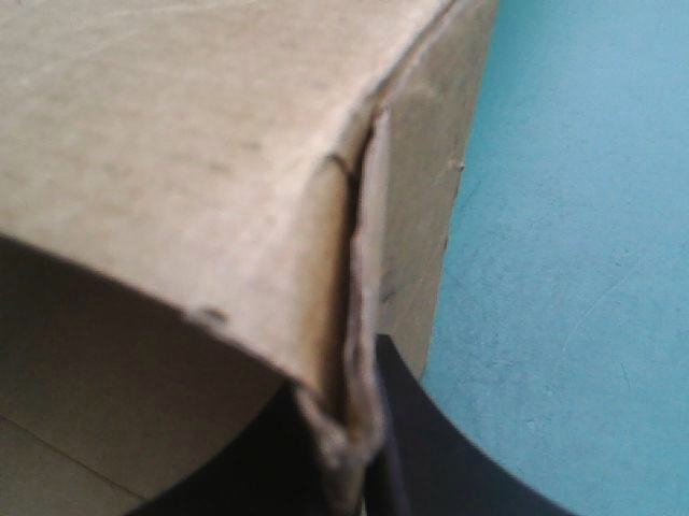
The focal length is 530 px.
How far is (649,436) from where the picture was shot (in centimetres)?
21.3

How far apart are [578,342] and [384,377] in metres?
0.171

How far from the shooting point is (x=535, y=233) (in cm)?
26.7

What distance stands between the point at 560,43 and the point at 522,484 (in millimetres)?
338

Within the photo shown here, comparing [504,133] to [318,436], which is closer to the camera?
[318,436]

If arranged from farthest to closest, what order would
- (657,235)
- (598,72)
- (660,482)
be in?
1. (598,72)
2. (657,235)
3. (660,482)

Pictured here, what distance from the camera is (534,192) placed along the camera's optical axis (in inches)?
11.05

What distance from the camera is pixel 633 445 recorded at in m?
0.212

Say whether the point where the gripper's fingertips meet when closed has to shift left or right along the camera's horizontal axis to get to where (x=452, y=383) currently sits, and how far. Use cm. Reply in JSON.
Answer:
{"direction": "right", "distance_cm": 4.6}

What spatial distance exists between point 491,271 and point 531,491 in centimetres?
19.9

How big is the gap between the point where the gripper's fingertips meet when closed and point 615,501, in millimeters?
146

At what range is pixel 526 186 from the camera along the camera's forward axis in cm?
28.3

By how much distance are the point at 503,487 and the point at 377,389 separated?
1.18 inches

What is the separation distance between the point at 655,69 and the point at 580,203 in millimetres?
120

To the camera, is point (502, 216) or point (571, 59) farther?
point (571, 59)

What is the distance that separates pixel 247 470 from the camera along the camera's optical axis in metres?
0.068

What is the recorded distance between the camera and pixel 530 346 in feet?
0.775

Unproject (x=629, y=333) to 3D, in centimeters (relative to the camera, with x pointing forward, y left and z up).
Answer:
(23.7, -12.6, -4.5)

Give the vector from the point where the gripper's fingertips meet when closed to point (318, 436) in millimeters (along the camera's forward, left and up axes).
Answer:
(-45, 5, 3)

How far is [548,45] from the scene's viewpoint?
344 millimetres

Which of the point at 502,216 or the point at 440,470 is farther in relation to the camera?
the point at 502,216

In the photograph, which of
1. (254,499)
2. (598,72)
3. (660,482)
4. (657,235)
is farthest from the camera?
(598,72)

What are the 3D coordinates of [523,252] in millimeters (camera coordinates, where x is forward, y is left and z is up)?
(262, -89, -9)

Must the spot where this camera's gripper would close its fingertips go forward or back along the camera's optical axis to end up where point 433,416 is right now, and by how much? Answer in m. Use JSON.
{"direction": "back", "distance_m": 0.038}

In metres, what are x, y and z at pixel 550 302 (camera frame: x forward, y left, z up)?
(0.247, -0.096, -0.032)

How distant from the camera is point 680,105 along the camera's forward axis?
1.011 ft
